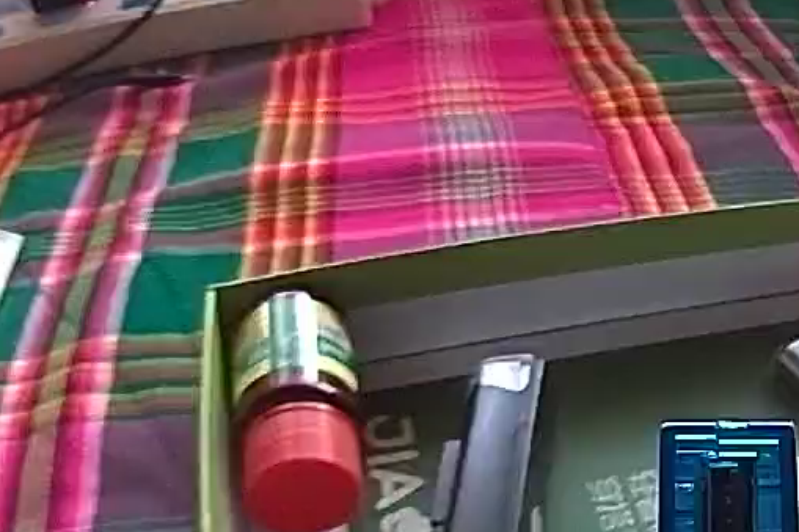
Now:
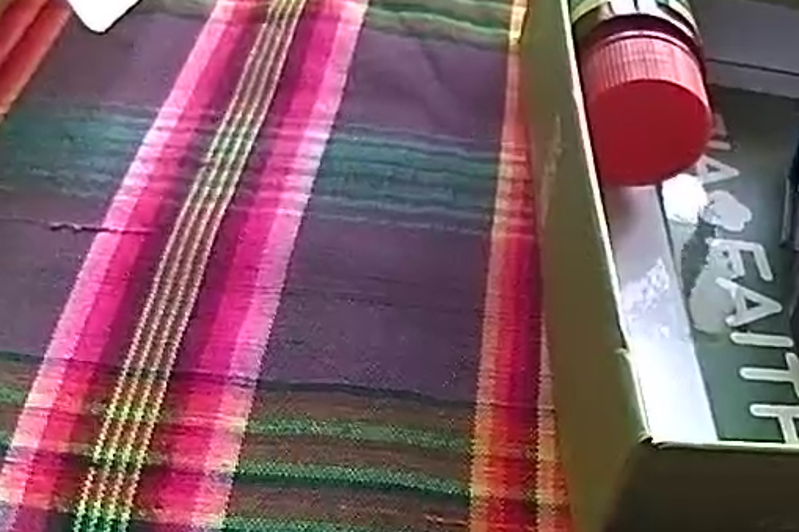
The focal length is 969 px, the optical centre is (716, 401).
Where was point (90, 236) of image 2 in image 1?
out of view
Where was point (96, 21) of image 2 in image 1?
out of view
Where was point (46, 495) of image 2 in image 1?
out of view
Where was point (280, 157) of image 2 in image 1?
out of view
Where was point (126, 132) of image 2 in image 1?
out of view
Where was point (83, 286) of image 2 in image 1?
out of view
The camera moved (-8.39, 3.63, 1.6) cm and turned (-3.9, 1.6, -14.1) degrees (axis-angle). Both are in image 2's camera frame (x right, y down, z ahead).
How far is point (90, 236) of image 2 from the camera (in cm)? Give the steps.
In image 1: out of view, so can't triangulate
Depth ~ 14.9 cm
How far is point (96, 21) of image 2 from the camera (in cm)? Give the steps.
In image 1: out of view, so can't triangulate
Depth ~ 15.6 cm
